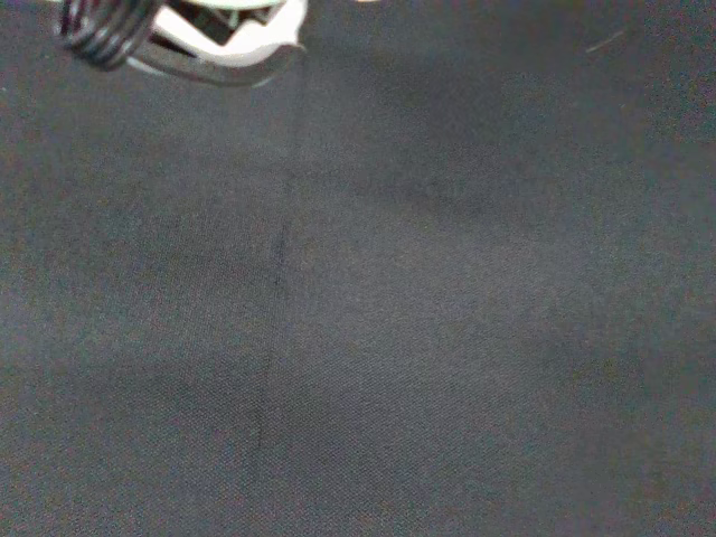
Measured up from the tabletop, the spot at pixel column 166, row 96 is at 0.0cm.
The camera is 18.7cm above the tabletop.
